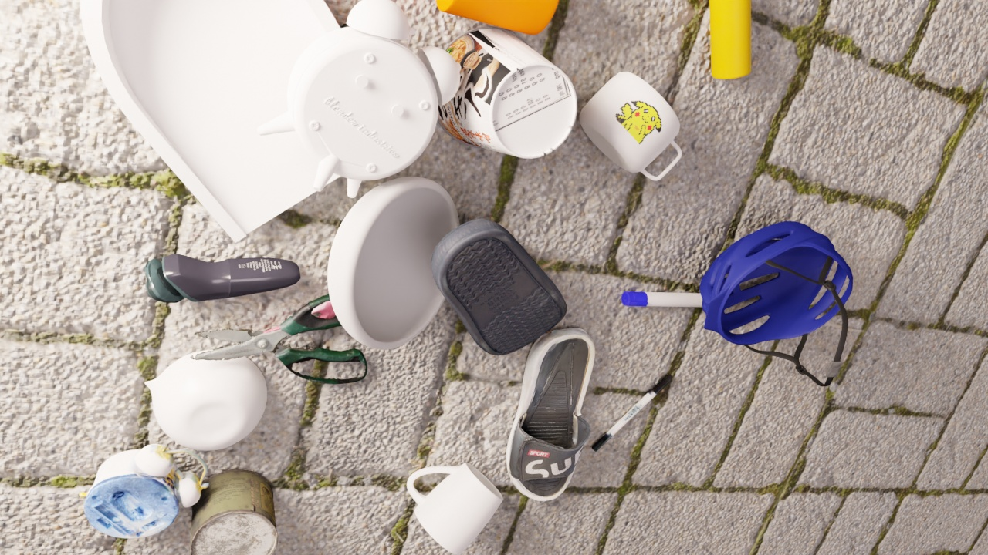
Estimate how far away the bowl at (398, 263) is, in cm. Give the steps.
Opposite edges: (393, 179), (392, 348)
Real size parallel to the image plane ≈ 17.2 cm
Size in pixels = sqrt((393 - 392)^2 + (348 - 179)^2) = 169 px
Focal length ≈ 710 px
Depth = focal length * real size / size in pixels = 710 * 17.2 / 169 = 72.3 cm
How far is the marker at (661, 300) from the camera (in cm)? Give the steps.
Opposite edges: (620, 299), (702, 300)
Real size parallel to the image plane ≈ 10.8 cm
Size in pixels = sqrt((702 - 620)^2 + (300 - 299)^2) = 82 px
Depth = focal length * real size / size in pixels = 710 * 10.8 / 82 = 93.5 cm
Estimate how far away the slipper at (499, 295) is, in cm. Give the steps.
Opposite edges: (453, 230), (533, 342)
Real size parallel to the image plane ≈ 15.2 cm
Size in pixels = sqrt((533 - 453)^2 + (342 - 230)^2) = 138 px
Depth = focal length * real size / size in pixels = 710 * 15.2 / 138 = 78.2 cm
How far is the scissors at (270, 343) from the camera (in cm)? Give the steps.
Opposite edges: (198, 332), (367, 363)
Real size parallel to the image plane ≈ 18.3 cm
Size in pixels = sqrt((367 - 198)^2 + (363 - 332)^2) = 172 px
Depth = focal length * real size / size in pixels = 710 * 18.3 / 172 = 75.5 cm
